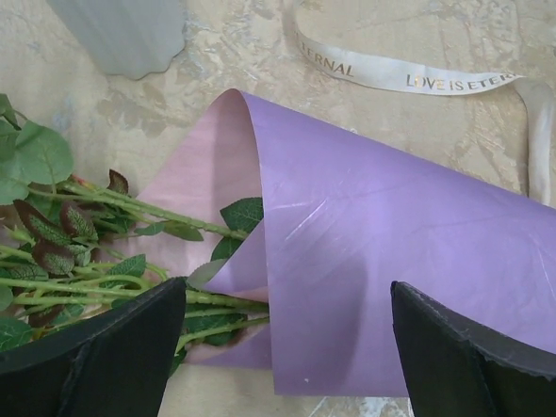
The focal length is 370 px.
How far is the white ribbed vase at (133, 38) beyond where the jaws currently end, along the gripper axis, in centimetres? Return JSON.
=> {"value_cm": 19.1}
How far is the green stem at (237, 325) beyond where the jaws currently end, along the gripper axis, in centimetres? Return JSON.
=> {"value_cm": 3.0}
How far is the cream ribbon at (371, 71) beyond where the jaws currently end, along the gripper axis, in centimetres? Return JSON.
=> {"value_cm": 21.6}
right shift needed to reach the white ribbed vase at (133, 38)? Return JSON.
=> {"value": false}
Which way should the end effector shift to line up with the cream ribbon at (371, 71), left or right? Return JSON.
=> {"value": "right"}
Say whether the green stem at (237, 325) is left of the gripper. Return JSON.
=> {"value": true}
